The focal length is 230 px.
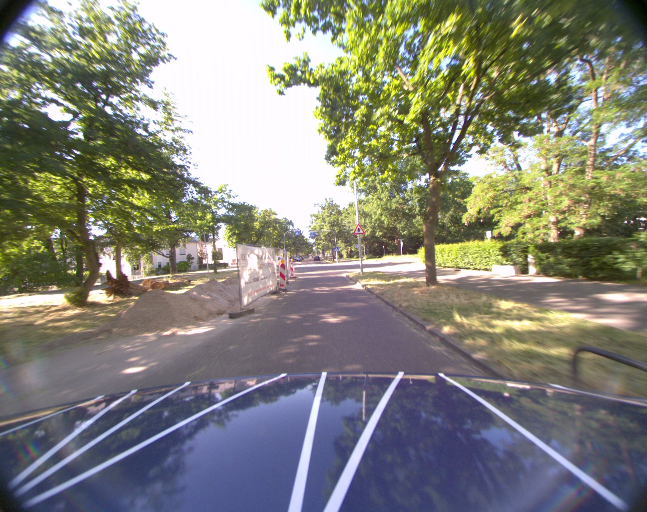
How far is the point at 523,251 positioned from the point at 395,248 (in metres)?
37.1

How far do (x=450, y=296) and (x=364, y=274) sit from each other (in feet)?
31.8

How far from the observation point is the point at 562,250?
773 centimetres

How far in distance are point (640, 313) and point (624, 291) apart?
7.84 feet

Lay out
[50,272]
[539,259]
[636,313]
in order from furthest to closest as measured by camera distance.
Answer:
[50,272], [539,259], [636,313]

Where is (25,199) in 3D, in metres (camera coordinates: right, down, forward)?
(-7.92, -1.56, 6.02)

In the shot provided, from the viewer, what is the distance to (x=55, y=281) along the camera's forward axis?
18.3 metres

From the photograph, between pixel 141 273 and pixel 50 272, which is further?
pixel 141 273

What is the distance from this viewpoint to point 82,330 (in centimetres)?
597

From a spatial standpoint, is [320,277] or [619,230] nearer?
[320,277]

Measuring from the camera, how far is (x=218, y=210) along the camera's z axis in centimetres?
2450

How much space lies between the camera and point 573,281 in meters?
7.71

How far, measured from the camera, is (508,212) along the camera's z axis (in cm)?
1636

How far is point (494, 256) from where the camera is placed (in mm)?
10385

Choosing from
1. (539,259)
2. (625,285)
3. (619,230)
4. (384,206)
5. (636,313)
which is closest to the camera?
(636,313)

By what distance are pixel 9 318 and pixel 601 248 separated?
19.0 meters

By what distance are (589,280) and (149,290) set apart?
1775 cm

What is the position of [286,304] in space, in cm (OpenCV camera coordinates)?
(-135, 164, 809)

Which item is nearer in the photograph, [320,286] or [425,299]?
[425,299]

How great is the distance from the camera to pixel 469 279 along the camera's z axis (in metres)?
10.3

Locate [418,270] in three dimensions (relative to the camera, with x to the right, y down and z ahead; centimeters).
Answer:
(657, 85, 1594)

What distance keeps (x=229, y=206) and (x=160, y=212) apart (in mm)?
12610

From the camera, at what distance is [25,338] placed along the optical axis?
17.7ft
